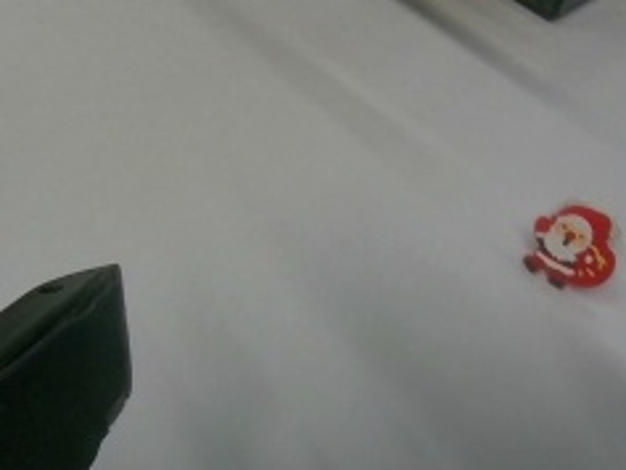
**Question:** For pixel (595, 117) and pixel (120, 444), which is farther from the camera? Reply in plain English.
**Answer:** Pixel (595, 117), I'd say.

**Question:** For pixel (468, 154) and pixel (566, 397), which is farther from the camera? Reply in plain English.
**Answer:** Pixel (468, 154), I'd say.

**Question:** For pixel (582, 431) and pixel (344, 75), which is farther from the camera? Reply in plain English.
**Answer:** Pixel (344, 75), I'd say.

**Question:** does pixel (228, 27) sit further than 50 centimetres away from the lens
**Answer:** No

